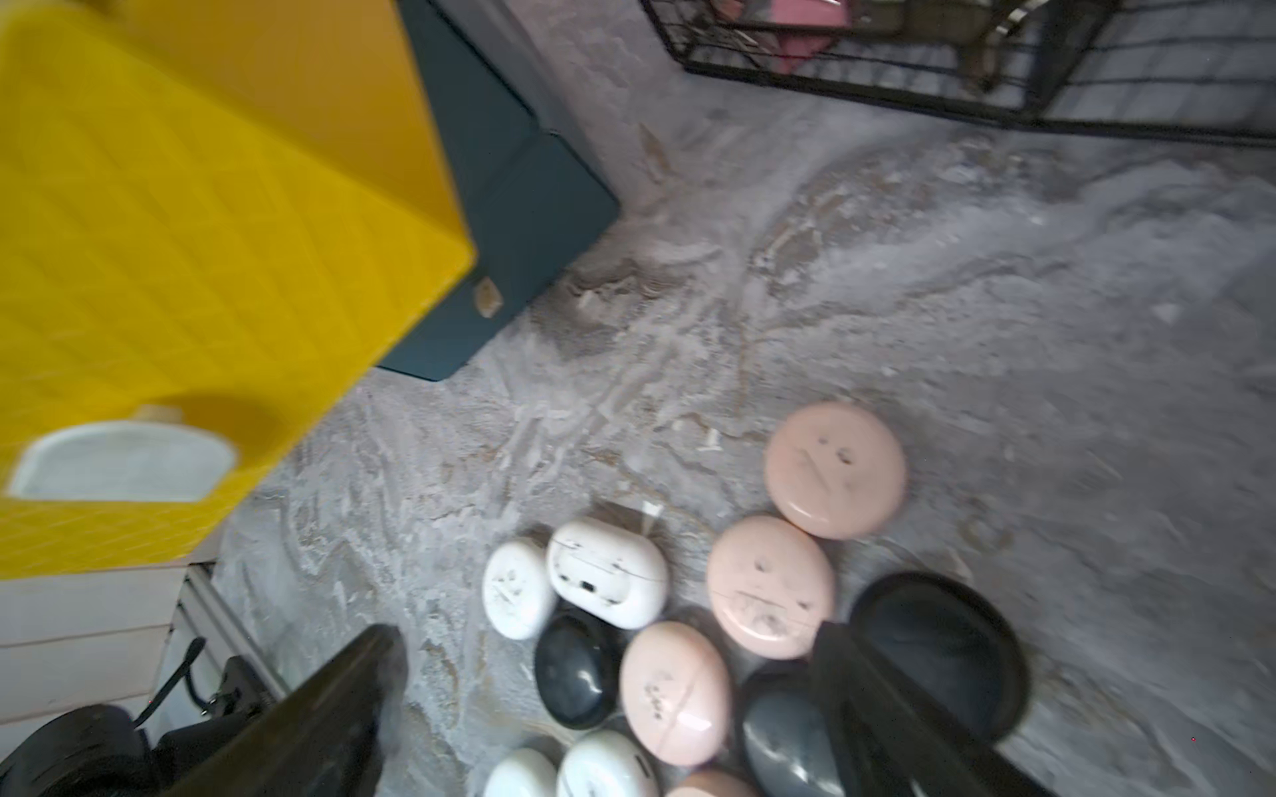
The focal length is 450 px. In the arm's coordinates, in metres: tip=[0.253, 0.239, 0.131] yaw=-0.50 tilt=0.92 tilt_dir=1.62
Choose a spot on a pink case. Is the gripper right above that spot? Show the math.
Pink case: pixel (768, 574)
Where the gripper would land: (761, 596)
Offset right in the image ≈ 0.004 m
Offset up in the image ≈ 0.008 m
Image right, in the arm's axes = (cos(yaw), sin(yaw)) = (cos(-0.50), sin(-0.50)) = (0.878, -0.479)
Image up, in the arm's axes = (-sin(yaw), cos(yaw)) = (0.479, 0.878)
Move = offset right · image right + offset up · image up = 0.004 · (0.878, -0.479) + 0.008 · (0.479, 0.878) = (0.007, 0.005) m
Target = tip + move = (0.253, 0.239) + (0.007, 0.005) = (0.260, 0.244) m
Length of the move = √(0.007² + 0.005²) = 0.009 m
Lined up (within 0.02 m)? 0.009 < 0.02, so yes
